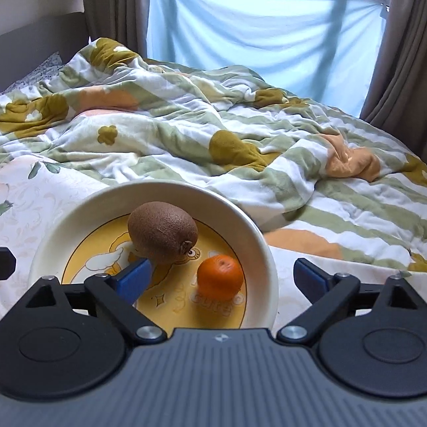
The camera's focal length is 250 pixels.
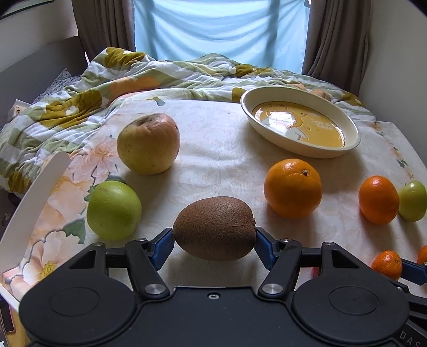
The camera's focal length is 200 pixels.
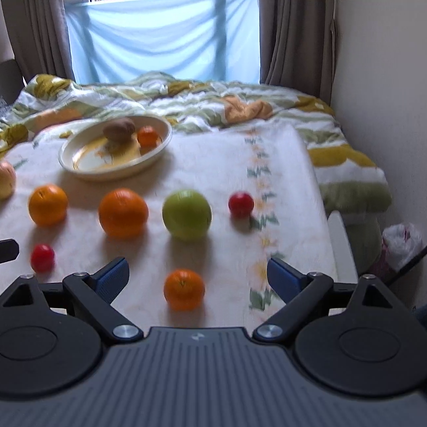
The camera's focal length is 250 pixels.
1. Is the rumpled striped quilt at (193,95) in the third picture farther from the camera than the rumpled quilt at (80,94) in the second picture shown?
Yes
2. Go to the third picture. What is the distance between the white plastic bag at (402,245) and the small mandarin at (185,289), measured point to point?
0.676 m
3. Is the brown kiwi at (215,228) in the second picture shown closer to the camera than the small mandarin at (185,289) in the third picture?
Yes
